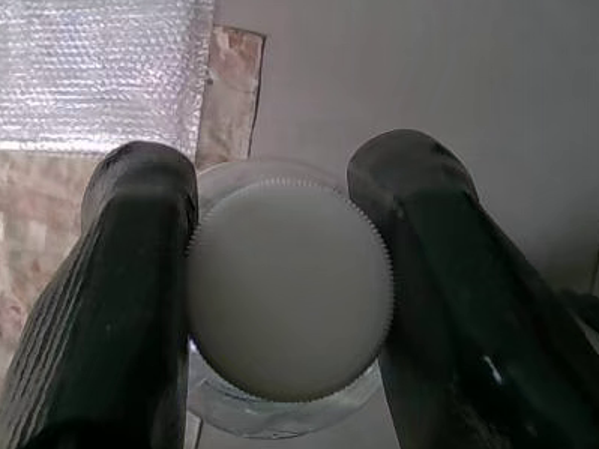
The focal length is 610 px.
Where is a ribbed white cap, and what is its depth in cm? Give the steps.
Pixel: (288, 290)
Endpoints: (274, 400), (304, 179)
Apparent size = √((304 − 274)² + (400 − 179)²) = 223 px
Real size ≈ 2.7 cm
Distance from the camera = focal length × real size ÷ apparent size = 610 × 2.7 ÷ 223 = 7.4 cm
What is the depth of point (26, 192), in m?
0.76
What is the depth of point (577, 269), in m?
0.59
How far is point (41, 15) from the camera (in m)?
0.73
